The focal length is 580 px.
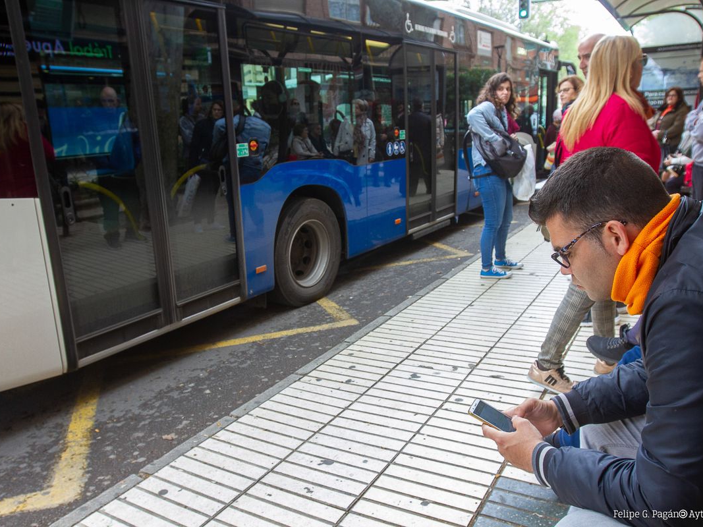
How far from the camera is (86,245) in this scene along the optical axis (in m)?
3.68

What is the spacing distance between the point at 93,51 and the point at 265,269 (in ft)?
7.22

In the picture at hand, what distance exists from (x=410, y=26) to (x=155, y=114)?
3958mm

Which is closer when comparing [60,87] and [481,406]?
[481,406]

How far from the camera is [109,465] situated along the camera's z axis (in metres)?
3.16

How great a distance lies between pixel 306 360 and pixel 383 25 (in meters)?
3.93

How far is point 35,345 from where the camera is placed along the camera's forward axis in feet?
11.1

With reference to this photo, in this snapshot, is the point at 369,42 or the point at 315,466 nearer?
the point at 315,466

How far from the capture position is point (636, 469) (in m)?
1.37

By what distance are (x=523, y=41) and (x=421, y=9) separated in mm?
4692

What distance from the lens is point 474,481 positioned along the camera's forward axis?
2.65 m

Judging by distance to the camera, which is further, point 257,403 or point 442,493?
point 257,403

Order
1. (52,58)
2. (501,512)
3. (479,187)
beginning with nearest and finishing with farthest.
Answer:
(501,512) → (52,58) → (479,187)

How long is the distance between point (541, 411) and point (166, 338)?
384 centimetres

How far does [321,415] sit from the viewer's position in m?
3.41

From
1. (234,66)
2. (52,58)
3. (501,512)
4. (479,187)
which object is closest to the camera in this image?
(501,512)

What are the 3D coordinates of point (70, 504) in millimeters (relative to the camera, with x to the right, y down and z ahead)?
(-1358, 1169, 2841)

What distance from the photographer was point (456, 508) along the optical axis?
8.10 ft

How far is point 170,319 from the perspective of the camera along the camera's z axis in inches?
168

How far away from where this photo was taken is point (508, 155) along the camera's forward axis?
5696 millimetres

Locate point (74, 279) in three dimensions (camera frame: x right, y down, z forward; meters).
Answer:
(-1.70, 0.10, 3.61)

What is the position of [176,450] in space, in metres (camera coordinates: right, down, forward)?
(-0.93, 1.00, 3.12)

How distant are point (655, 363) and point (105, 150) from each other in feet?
11.4
